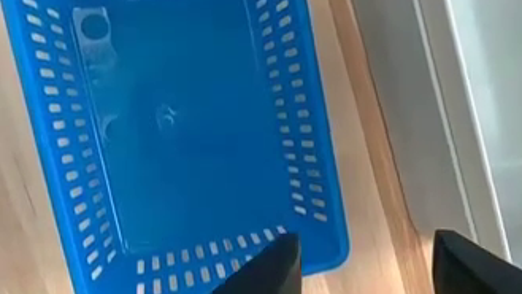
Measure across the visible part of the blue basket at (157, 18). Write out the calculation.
True size ~ 11.0 cm
Opposite edges: (36, 137), (318, 68)
Size in pixels = sqrt((318 - 36)**2 + (137 - 68)**2) = 290 px
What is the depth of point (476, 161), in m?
0.200
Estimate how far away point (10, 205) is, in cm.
24.1
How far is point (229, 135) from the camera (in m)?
0.267
